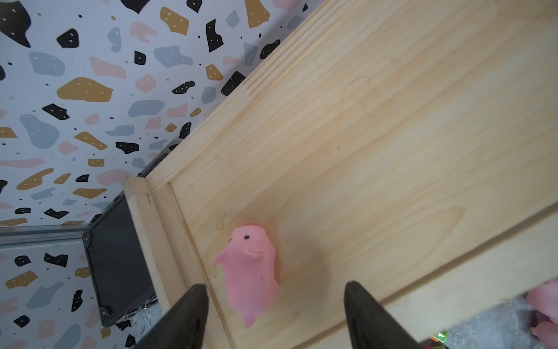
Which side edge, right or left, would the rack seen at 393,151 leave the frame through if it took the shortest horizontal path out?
right
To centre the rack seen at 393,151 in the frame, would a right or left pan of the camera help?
right
